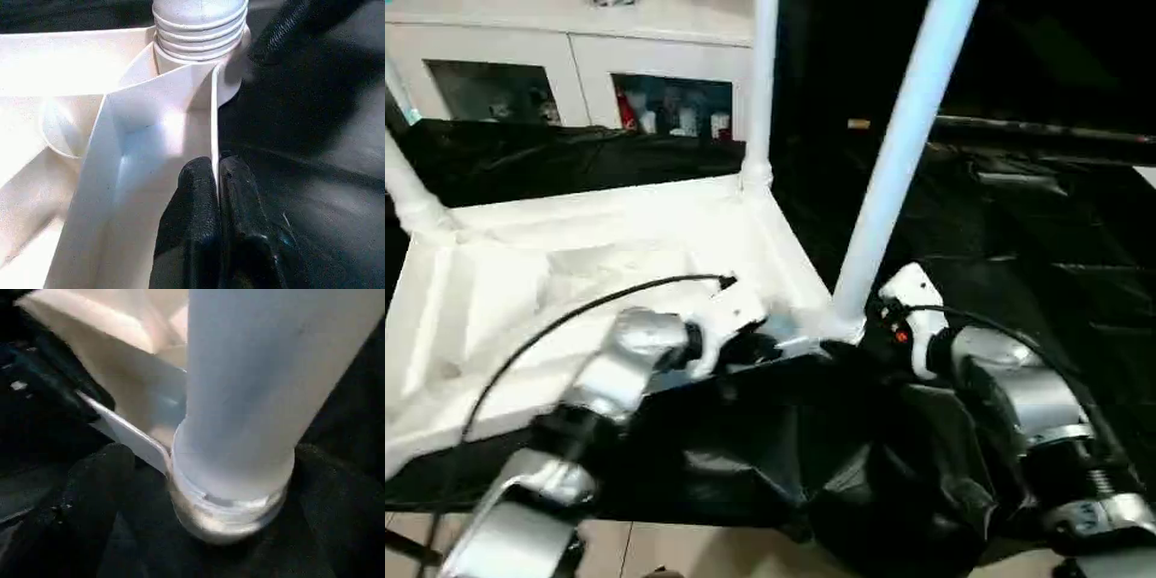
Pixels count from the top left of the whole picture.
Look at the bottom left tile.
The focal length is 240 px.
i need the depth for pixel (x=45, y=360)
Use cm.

15.9

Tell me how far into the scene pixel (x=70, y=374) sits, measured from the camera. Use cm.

16.3

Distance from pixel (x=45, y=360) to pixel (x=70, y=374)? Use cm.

1.8

